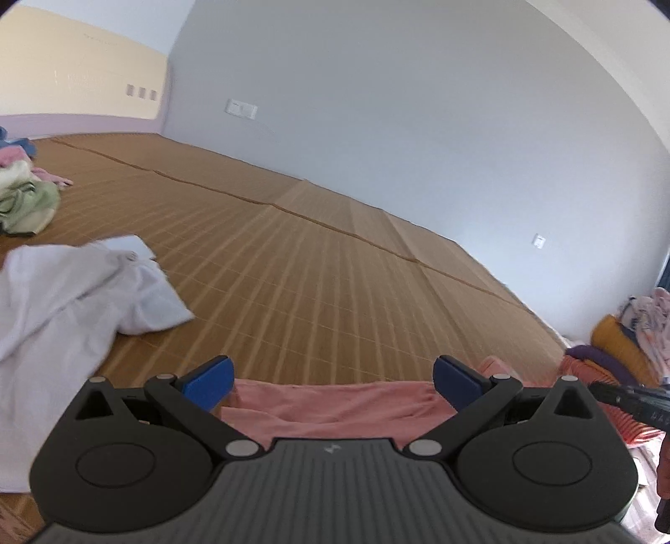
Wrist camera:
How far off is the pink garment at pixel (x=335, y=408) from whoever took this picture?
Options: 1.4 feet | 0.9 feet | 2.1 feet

0.9 feet

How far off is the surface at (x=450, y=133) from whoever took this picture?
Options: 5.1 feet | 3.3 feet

5.1 feet

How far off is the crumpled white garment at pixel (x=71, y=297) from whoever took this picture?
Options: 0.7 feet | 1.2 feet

0.7 feet

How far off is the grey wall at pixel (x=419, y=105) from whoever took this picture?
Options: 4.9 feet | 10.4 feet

4.9 feet

